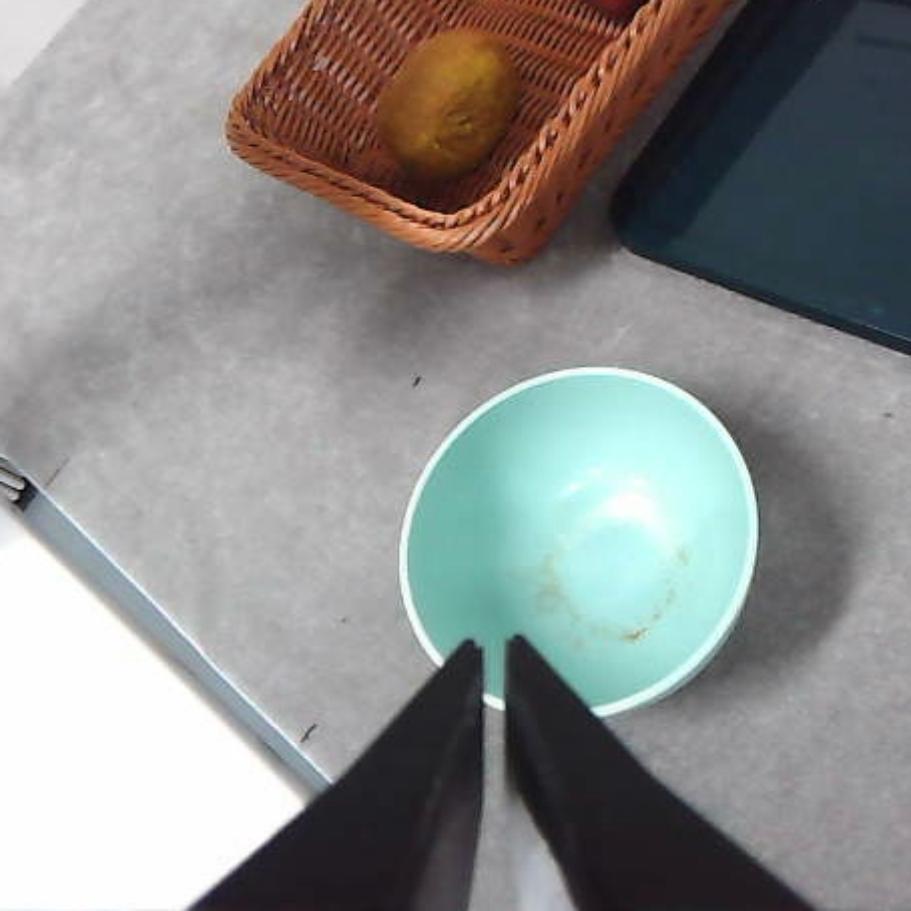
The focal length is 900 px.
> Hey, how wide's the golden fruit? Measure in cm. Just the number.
5.6
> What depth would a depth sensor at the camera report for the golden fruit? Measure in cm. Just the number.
41.0
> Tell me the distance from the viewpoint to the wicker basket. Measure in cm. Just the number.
35.5
